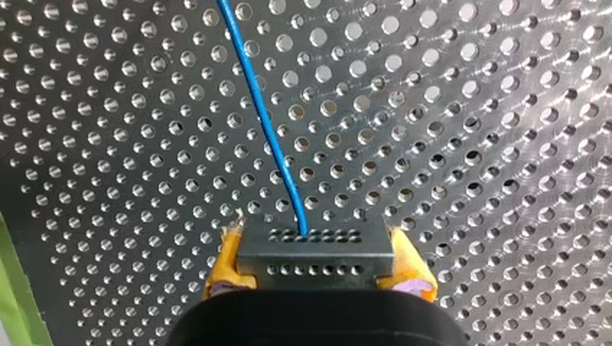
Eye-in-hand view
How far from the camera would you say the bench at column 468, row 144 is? Somewhere near 25.3 cm.
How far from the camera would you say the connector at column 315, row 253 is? Somewhere near 11.3 cm.
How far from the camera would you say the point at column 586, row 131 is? Somewhere near 24.0 cm.
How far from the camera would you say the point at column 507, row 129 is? Somewhere near 24.6 cm.
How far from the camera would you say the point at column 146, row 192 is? Somewhere near 30.2 cm.
